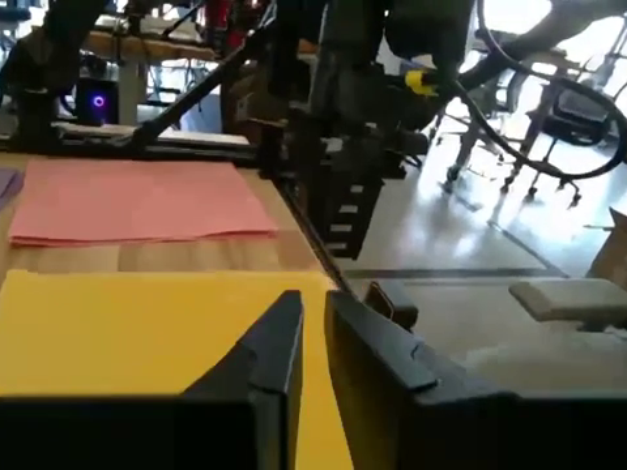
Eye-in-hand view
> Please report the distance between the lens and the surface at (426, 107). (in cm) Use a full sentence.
In camera coordinates, the surface at (426, 107) has a depth of 36.2 cm.
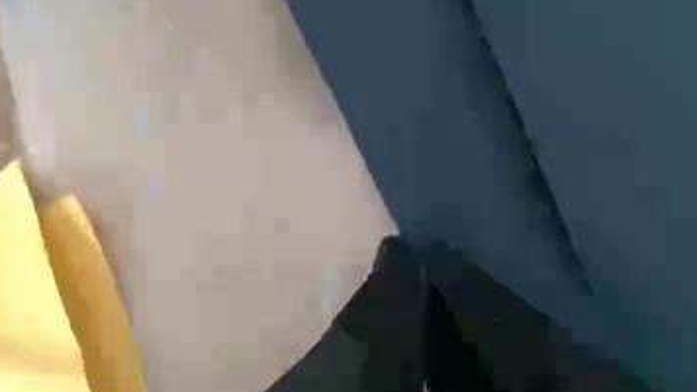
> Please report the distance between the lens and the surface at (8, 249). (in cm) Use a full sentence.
In camera coordinates, the surface at (8, 249) has a depth of 12.3 cm.
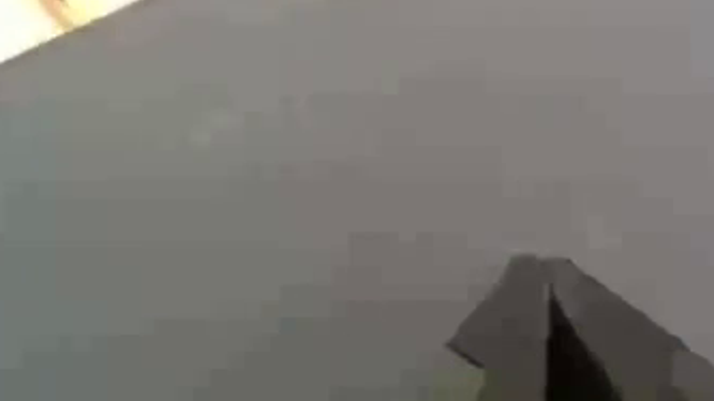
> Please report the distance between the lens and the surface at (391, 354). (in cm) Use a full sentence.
In camera coordinates, the surface at (391, 354) has a depth of 11.9 cm.
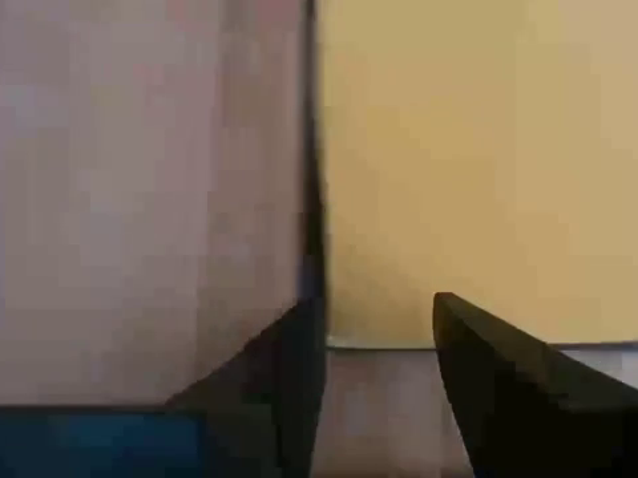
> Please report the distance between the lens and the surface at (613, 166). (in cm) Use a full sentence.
In camera coordinates, the surface at (613, 166) has a depth of 16.8 cm.
